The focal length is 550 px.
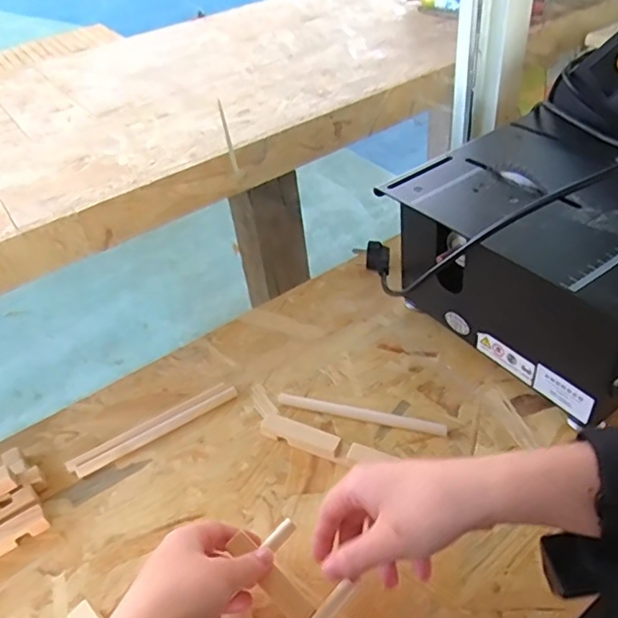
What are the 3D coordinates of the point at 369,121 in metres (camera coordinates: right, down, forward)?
(0.078, -0.240, 0.702)

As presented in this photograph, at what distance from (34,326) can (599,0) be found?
1.590 m

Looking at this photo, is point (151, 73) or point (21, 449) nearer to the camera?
point (21, 449)

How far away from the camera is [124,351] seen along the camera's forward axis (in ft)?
5.031

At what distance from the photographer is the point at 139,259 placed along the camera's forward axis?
1.802 meters

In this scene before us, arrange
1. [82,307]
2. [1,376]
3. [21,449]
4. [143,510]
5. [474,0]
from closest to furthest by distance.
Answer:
[143,510] < [21,449] < [474,0] < [1,376] < [82,307]

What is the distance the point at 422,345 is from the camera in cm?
54.0

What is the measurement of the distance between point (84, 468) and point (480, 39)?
0.629 m

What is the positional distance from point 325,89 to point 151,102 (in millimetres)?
247

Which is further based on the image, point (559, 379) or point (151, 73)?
point (151, 73)

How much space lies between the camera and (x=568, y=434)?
447 mm

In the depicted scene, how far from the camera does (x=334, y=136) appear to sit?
687 mm

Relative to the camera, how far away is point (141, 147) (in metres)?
0.648

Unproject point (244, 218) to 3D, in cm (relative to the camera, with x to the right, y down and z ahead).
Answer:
(-9.2, -13.0, 78.4)

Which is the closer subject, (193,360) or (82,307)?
(193,360)

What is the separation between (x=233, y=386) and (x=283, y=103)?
38.9 cm

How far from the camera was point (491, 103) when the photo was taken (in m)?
0.694

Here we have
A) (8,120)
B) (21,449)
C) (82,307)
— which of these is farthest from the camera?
(82,307)

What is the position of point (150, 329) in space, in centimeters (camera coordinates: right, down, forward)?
(-45.8, 5.9, 158.7)

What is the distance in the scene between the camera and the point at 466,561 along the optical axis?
0.379 meters

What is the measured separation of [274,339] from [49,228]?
0.248 meters

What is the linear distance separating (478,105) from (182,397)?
20.26 inches

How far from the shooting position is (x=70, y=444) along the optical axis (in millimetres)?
490
